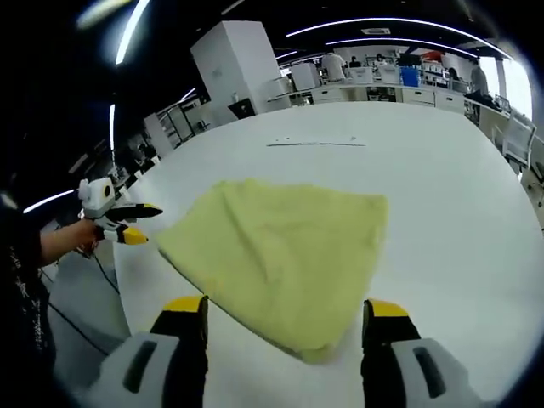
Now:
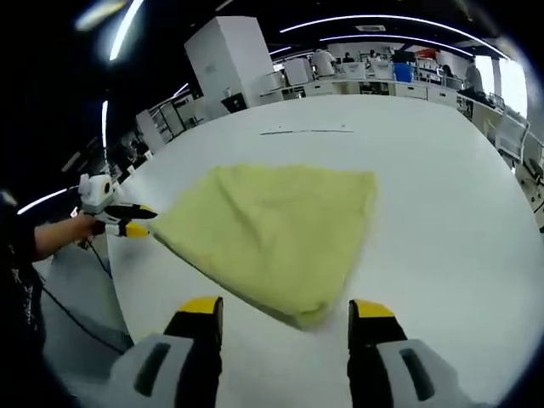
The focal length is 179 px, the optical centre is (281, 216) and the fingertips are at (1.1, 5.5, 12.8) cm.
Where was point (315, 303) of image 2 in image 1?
[323, 342]
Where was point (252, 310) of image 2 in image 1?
[259, 341]
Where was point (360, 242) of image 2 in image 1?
[369, 275]
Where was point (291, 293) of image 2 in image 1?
[298, 329]
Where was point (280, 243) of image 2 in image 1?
[286, 272]
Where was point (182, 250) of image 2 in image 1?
[186, 271]
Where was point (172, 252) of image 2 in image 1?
[179, 272]
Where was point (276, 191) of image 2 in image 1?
[283, 214]
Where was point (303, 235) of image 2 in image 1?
[311, 264]
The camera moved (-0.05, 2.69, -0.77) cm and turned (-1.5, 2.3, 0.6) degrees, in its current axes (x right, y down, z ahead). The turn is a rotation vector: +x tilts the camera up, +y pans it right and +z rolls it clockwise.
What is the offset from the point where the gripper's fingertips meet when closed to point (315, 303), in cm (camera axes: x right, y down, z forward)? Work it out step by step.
Match in image 1: (323, 342)
Lens distortion: too large to triangulate
Depth ≈ 13.2 cm
Right of the camera ≈ 2.8 cm
Down from the camera ≈ 7.2 cm
From the fingertips = (right, down, depth) - fingertips = (2.8, 7.2, 13.2) - (1.1, 5.5, 12.8) = (1.7, 1.7, 0.4) cm
Is that point where the fingertips would close? maybe
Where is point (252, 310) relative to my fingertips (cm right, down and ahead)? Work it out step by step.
Match in image 1: (259, 341)
Lens distortion: too large to triangulate
Depth ≈ 14.8 cm
Right of the camera ≈ -2.7 cm
Down from the camera ≈ 8.8 cm
From the fingertips = (right, down, depth) - fingertips = (-2.7, 8.8, 14.8) - (1.1, 5.5, 12.8) = (-3.8, 3.3, 2.0) cm
Is that point where the fingertips would close? no
